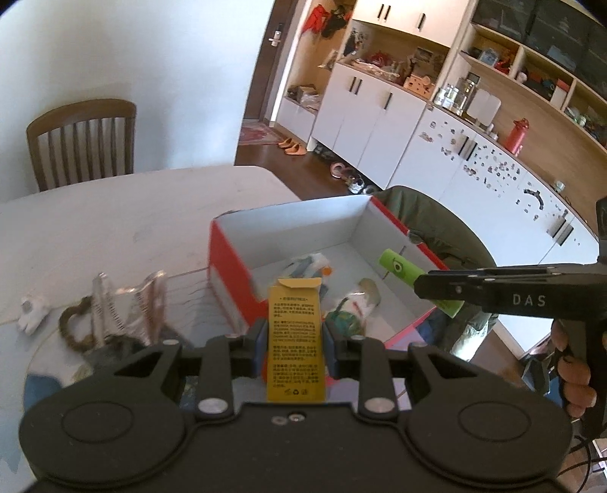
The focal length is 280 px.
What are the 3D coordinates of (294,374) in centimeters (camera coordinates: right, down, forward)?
(-0.3, 6.1, 14.2)

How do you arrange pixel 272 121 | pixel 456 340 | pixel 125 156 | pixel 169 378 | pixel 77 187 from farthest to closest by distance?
pixel 272 121
pixel 125 156
pixel 456 340
pixel 77 187
pixel 169 378

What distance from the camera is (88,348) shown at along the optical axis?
247mm

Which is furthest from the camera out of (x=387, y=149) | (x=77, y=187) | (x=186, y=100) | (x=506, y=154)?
(x=387, y=149)

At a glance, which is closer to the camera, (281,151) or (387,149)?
(387,149)

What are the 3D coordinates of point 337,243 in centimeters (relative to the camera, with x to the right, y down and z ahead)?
(6.8, -2.9, 50.9)

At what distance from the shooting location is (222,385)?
2.71 inches

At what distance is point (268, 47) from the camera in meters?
2.353

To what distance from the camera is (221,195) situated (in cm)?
52.9

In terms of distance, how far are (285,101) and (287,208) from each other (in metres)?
2.845

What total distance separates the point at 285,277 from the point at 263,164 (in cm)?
211.6

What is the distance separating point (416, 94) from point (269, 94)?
1.743m

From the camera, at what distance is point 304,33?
2222 mm

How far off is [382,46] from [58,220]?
2.728 meters

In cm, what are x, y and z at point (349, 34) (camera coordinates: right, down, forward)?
(44.1, -197.4, 187.8)

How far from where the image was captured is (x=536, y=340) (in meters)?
1.373

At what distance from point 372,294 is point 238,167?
0.415 m

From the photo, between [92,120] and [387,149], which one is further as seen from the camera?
[387,149]

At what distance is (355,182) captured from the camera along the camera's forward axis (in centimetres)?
228.8

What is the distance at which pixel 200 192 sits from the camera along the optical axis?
516 millimetres

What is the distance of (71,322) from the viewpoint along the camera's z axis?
0.263 m

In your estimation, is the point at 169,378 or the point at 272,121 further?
the point at 272,121

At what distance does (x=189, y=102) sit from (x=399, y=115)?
148.2cm
